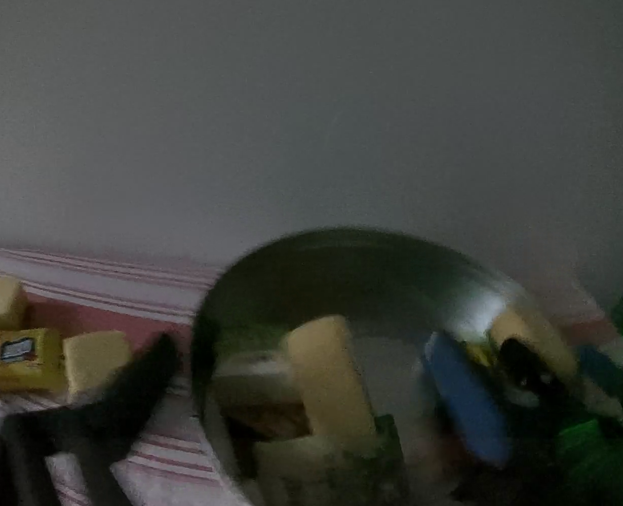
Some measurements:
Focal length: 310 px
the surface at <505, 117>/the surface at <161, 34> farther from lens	the surface at <505, 117>
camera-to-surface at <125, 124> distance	262 mm
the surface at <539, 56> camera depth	209 mm
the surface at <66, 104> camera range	234 mm
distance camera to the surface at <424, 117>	270 mm
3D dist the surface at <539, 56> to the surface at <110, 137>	477 mm
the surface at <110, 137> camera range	268 mm
